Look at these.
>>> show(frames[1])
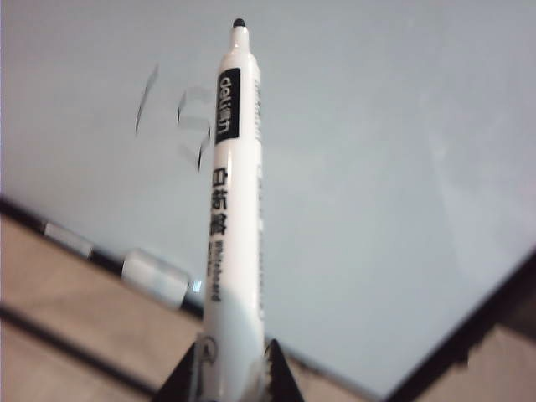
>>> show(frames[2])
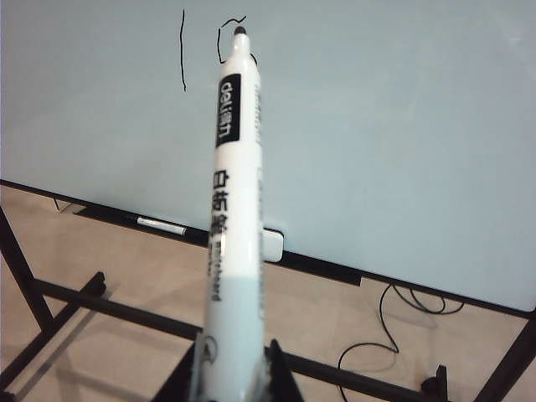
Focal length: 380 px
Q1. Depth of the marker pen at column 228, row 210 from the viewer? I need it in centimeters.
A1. roughly 10.0 cm

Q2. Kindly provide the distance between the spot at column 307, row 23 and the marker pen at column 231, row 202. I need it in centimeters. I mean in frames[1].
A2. roughly 44.2 cm

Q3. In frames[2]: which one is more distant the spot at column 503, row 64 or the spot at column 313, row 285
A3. the spot at column 313, row 285

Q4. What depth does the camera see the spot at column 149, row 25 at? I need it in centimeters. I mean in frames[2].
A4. roughly 56.0 cm

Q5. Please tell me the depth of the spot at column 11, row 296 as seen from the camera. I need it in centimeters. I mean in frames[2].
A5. roughly 147.4 cm

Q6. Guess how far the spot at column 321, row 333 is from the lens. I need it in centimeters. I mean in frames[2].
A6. roughly 137.9 cm

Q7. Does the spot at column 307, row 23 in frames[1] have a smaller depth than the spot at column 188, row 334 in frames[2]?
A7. yes

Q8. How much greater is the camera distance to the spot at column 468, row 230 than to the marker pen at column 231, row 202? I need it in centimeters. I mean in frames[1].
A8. roughly 43.2 cm

